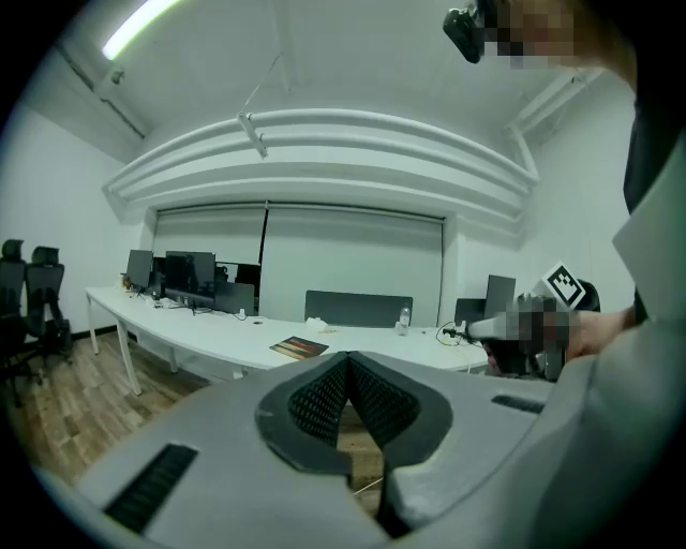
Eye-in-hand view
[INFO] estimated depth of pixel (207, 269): 0.972 metres.
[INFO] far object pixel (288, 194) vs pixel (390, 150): Pixel (288, 194).
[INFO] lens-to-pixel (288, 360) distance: 0.625 metres.
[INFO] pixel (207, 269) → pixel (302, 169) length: 1.110 metres.
